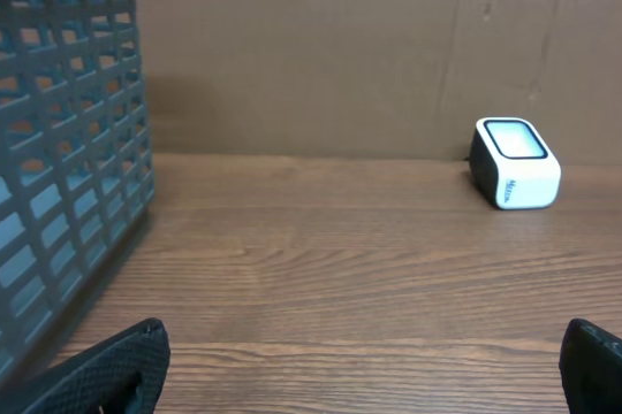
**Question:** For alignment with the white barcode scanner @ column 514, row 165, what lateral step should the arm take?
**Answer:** right 0.197 meters

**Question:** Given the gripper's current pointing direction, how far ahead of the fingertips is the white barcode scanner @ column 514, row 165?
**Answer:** around 0.381 meters

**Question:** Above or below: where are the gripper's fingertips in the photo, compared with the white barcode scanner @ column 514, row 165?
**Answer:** below

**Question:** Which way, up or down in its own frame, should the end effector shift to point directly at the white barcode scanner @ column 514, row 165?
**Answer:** down

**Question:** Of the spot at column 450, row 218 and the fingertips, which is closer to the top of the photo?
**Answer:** the spot at column 450, row 218

